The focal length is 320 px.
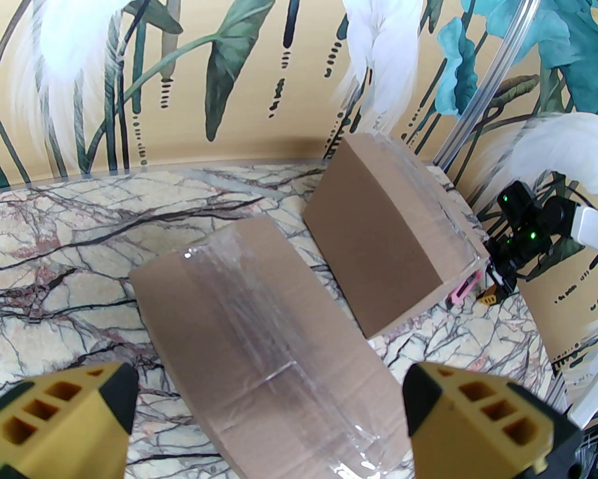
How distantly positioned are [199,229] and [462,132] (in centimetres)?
75.0

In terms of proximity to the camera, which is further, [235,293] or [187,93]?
[187,93]

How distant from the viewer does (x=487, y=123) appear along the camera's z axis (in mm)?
647

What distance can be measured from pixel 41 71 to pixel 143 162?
0.855 feet

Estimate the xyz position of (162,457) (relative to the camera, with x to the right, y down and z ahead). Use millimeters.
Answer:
(-118, 246, 250)

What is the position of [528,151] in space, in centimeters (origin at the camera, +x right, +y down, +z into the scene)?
(64.7, -19.6, 54.8)

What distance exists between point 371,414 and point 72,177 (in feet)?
1.81

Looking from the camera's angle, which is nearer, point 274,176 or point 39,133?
point 39,133

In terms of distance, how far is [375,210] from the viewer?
1.171 feet

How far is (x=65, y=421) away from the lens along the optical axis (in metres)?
0.05

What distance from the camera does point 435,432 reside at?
66mm

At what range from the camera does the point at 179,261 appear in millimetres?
216

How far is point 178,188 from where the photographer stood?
0.49 meters

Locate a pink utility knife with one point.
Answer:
(462, 290)

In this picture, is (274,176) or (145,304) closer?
(145,304)

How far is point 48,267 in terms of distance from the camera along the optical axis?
13.52 inches

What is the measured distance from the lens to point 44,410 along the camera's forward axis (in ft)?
0.18

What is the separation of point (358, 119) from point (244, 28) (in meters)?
0.32
